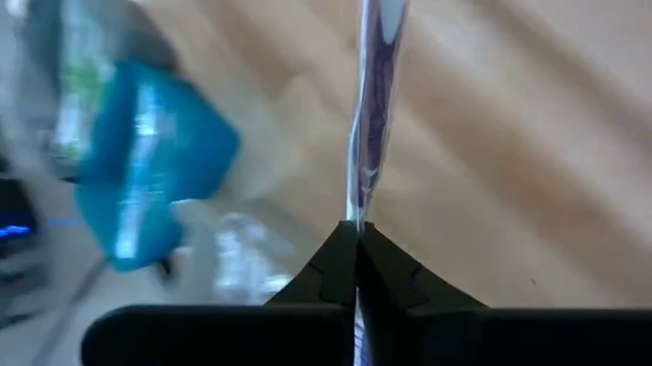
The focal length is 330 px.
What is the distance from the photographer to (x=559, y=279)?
0.20 m

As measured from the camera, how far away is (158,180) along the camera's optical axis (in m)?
0.31

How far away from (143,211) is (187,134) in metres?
0.10

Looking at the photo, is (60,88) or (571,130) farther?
(60,88)

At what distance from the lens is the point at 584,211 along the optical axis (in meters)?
0.19

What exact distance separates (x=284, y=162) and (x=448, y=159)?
0.469ft

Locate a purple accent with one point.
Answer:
(372, 121)

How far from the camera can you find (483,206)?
0.722 feet

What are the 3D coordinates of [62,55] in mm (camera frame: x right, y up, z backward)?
(-305, 150, -374)

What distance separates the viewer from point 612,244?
0.19 metres

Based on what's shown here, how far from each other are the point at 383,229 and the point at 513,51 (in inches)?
5.86

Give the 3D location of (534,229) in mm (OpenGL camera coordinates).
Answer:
(130, -27, -206)

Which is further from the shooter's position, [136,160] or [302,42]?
[136,160]

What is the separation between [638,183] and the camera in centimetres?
17.9

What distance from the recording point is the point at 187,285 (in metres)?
0.32

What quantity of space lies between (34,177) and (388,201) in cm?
339.8

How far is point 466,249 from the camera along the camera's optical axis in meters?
0.23

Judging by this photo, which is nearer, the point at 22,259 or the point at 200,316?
the point at 200,316
